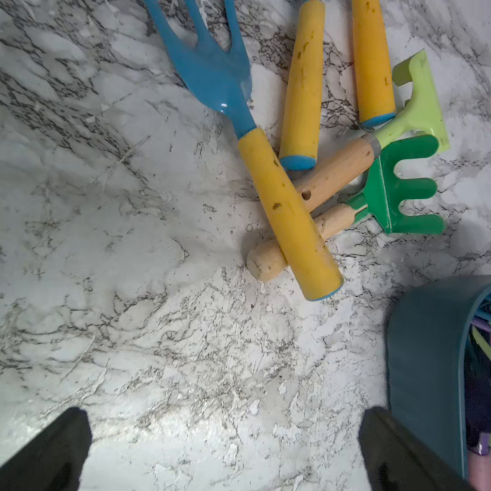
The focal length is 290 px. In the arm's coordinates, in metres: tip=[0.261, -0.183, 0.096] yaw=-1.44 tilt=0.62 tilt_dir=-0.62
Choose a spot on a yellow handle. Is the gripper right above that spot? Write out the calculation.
Yellow handle: pixel (313, 266)
Going straight down, the gripper lands at: (154, 341)
Gap right in the picture: about 0.082 m
Gap up in the picture: about 0.042 m
Picture right, in the arm's axes = (cos(yaw), sin(yaw)) = (cos(-1.44), sin(-1.44)) = (0.130, -0.991)
Picture up, in the arm's axes = (-sin(yaw), cos(yaw)) = (0.991, 0.130)
Move = gap right * picture right + gap up * picture up = 0.082 * (0.130, -0.991) + 0.042 * (0.991, 0.130) = (0.052, -0.076) m
New position = tip + move = (0.261, -0.183) + (0.052, -0.076) = (0.313, -0.259) m
Length of the move = sqrt(0.052^2 + (-0.076)^2) = 0.092 m
Lined up (within 0.02 m)? 0.092 >= 0.02, so no
